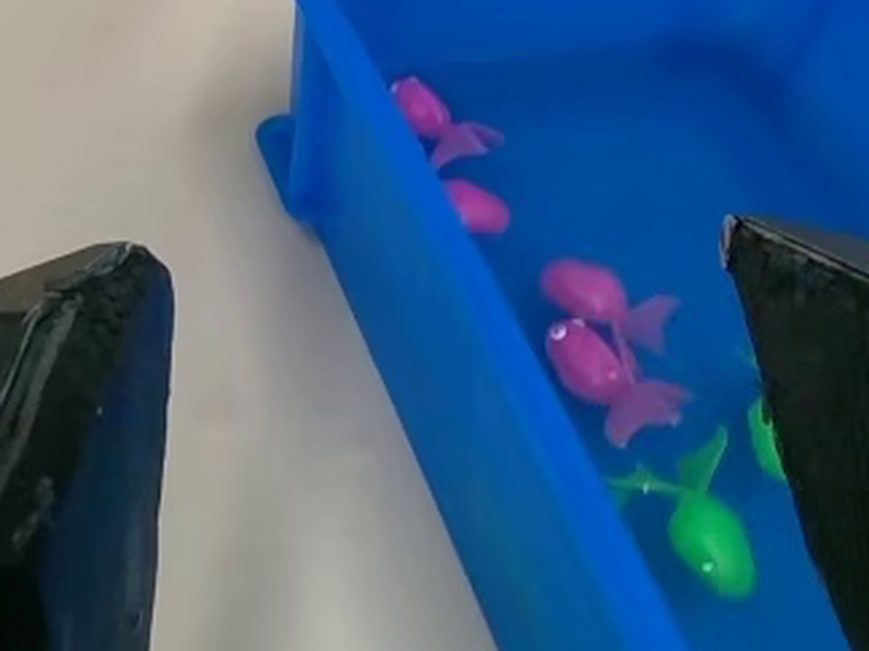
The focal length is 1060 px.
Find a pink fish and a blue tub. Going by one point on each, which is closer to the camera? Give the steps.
Pink fish: pixel (594, 371), depth ≈ 26.8 cm
Blue tub: pixel (687, 57), depth ≈ 36.8 cm
Compare the depths: 26.8 < 36.8
Closer: pink fish
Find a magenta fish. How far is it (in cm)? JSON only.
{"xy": [457, 137], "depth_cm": 32.3}
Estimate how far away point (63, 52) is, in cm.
36.2
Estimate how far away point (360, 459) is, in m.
0.266
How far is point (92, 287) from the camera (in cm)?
7.9
